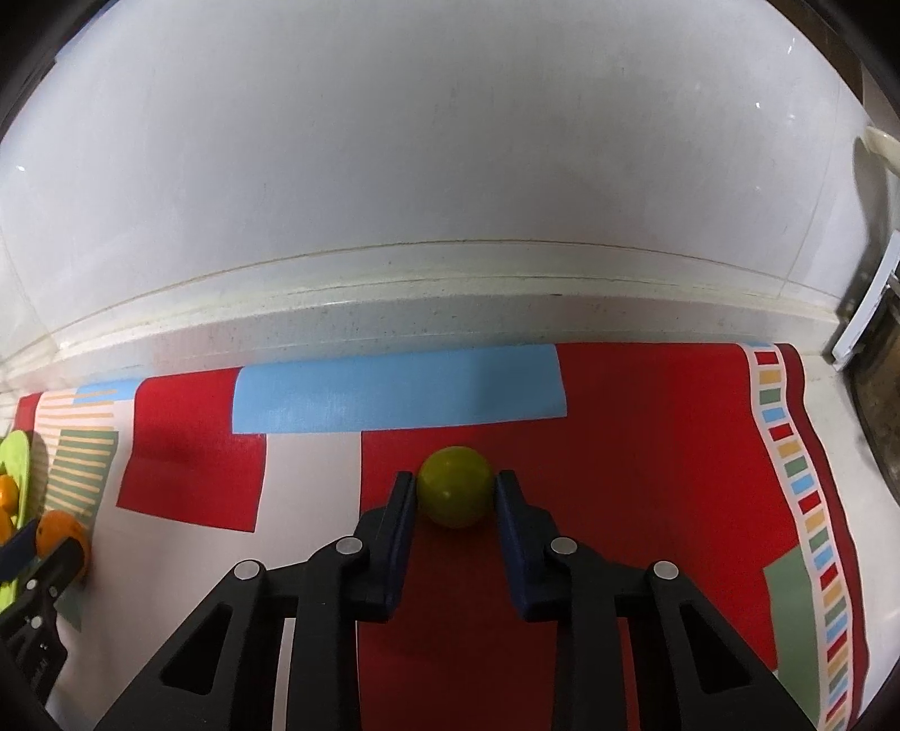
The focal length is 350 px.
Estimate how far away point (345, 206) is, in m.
0.127
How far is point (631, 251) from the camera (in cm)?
15.0
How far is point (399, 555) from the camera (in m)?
0.082
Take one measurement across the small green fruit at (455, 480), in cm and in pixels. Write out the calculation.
Real span ≈ 3.0 cm
Opposite edges: (453, 529), (457, 445)
Span in the image = sqrt((457 - 453)^2 + (529 - 445)^2) = 84 px
